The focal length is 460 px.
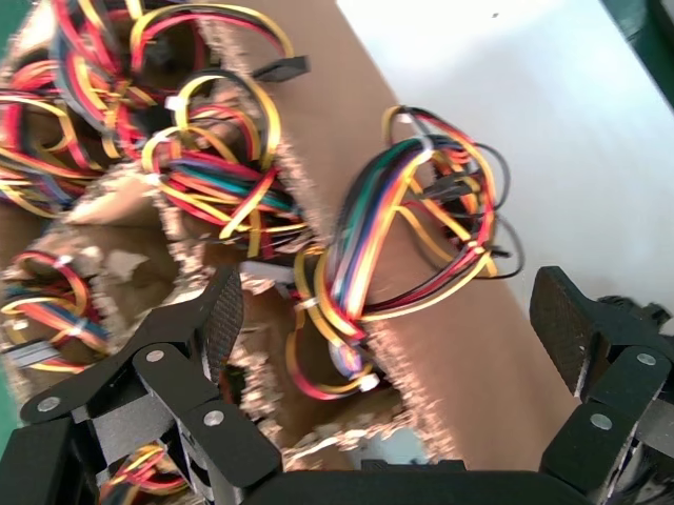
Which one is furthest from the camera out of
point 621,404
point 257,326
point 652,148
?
point 652,148

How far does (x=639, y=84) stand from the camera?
0.366 m

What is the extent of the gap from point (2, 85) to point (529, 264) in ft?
1.322

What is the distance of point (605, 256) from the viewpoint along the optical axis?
0.373 metres

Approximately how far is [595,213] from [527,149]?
79 mm

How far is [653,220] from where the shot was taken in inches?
14.23

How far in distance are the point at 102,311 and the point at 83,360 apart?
0.111 ft

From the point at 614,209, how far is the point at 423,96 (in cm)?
19.4

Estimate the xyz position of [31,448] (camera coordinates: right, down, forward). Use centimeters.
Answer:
(-5.4, 3.5, 8.4)

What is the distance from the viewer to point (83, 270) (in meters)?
0.296

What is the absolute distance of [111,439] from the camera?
0.101m

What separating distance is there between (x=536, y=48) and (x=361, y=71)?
0.220 m

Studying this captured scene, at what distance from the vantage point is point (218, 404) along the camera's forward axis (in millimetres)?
91

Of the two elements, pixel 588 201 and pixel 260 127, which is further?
pixel 588 201

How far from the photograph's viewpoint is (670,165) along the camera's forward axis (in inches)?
14.10

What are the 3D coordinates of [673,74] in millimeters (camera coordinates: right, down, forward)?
(615, -327, 799)

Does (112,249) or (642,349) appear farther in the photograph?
(112,249)

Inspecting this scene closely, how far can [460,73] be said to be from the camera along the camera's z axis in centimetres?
41.2

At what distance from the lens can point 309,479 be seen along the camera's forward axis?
71 mm

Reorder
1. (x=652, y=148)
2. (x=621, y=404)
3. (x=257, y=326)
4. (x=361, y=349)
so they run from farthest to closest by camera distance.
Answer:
1. (x=652, y=148)
2. (x=257, y=326)
3. (x=361, y=349)
4. (x=621, y=404)

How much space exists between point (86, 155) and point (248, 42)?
137 mm

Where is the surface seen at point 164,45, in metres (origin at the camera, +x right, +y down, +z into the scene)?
(-0.091, -0.110, 0.250)
